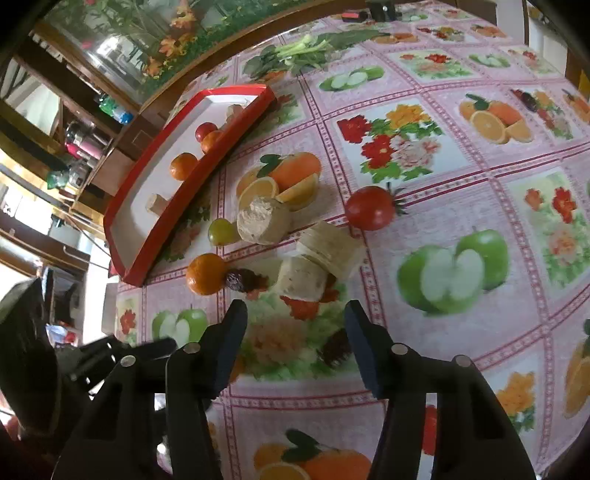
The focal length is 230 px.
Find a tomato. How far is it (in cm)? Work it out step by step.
Location: (371, 209)
Edges: (365, 186), (382, 228)
Apparent size = sqrt((382 - 365)^2 + (228 - 186)^2) = 45 px
Physical size: about 2.8 cm
Distance = focal length * physical size / apparent size = 230 * 2.8 / 45 = 14.3 cm
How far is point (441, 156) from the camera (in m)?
0.142
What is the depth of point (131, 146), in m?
1.021
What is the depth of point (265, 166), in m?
0.216
